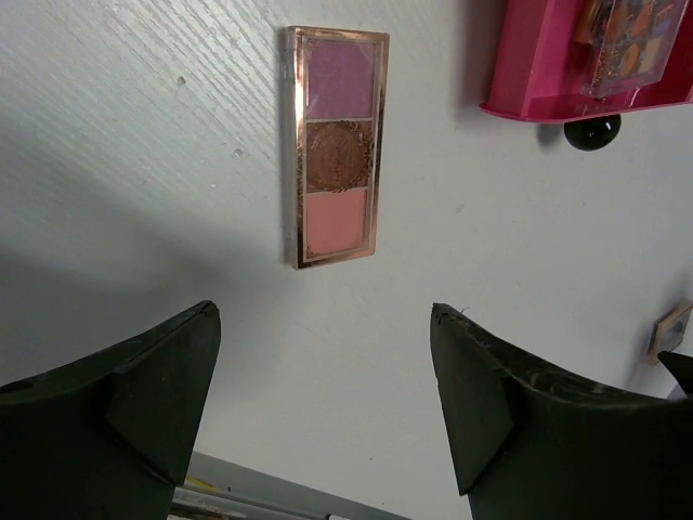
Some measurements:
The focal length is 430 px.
- Checking: how far is the long rose-gold eyeshadow palette at (337, 146) from the point at (162, 174)? Tell me briefly.
- Just about 0.075 meters.
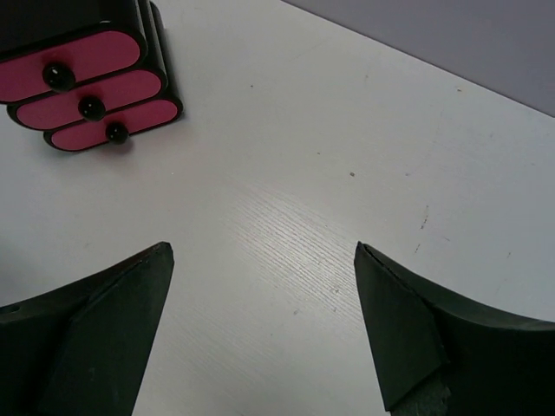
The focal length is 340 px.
- Checking: how far is the box at (91, 81) from the point at (360, 330)? Tell me briefly.
- Just about 0.432 meters.
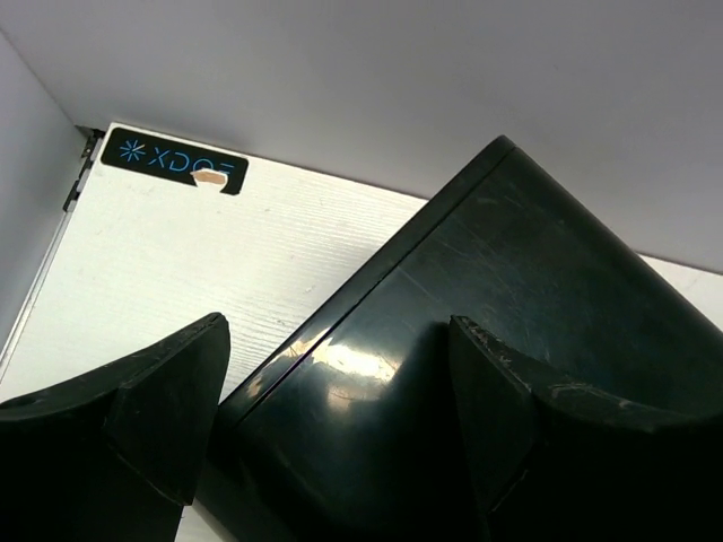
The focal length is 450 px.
- Checking: how far is the point at (134, 497) from the glossy black box at (510, 295)? Tell me briefly.
- Just about 0.126 meters.
